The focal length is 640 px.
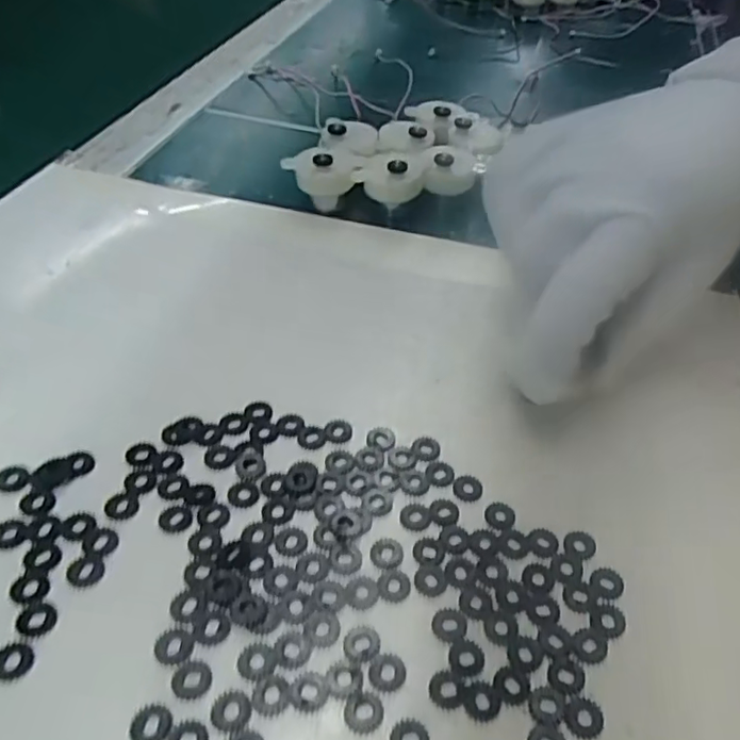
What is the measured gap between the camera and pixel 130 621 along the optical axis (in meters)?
0.195

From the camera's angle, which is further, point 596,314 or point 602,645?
point 596,314

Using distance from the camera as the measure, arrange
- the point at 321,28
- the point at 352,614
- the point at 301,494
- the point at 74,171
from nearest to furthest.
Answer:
the point at 352,614 → the point at 301,494 → the point at 74,171 → the point at 321,28

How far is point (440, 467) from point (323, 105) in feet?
0.988

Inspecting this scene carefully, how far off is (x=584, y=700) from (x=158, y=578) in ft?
0.435

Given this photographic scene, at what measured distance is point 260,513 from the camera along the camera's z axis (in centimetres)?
22.1

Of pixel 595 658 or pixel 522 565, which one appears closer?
pixel 595 658

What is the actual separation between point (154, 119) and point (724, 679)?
1.379 ft

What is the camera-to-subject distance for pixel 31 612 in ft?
0.644

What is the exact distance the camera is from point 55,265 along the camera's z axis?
31.2 cm

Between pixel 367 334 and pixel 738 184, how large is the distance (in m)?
0.158

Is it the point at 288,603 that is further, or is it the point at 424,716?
the point at 288,603

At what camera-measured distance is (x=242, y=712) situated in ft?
0.582

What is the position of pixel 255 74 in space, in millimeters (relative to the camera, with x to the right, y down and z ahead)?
(-82, -216, 481)

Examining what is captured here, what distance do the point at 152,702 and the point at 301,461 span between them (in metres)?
0.088

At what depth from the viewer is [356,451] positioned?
24.0 cm

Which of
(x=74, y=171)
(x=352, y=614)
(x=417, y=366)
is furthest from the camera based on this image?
(x=74, y=171)

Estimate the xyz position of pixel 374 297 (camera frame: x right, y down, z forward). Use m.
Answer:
(0.003, -0.034, 0.303)

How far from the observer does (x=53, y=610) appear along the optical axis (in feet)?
0.647

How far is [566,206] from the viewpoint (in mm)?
219

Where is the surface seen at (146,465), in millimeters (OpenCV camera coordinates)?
(-79, 34, 235)

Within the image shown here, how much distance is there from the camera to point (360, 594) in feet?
0.661

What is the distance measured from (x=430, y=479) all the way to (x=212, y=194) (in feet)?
0.727
